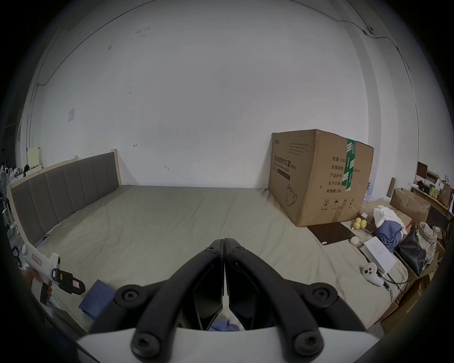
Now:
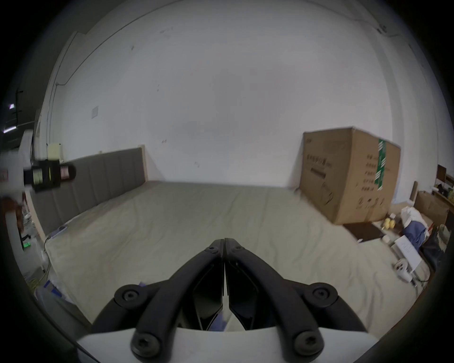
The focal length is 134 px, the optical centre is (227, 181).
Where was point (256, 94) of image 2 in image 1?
[225, 96]
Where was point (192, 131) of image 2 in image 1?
[161, 135]
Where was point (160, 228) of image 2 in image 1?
[129, 233]
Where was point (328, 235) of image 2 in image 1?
[289, 237]
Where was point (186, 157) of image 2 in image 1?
[156, 161]
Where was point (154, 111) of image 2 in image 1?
[125, 115]
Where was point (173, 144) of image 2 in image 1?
[144, 148]
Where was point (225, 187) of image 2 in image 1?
[194, 189]
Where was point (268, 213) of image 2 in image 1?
[231, 216]
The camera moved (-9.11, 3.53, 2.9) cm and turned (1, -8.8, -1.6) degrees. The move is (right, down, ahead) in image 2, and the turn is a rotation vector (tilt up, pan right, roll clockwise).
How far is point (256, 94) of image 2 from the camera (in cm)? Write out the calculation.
Match in image 1: (225, 96)
Lens distortion: too large to triangulate
Estimated depth ≈ 94.6 cm
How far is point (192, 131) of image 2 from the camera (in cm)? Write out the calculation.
Match in image 1: (161, 135)
Lens distortion: too large to triangulate
Estimated depth ≈ 110.5 cm
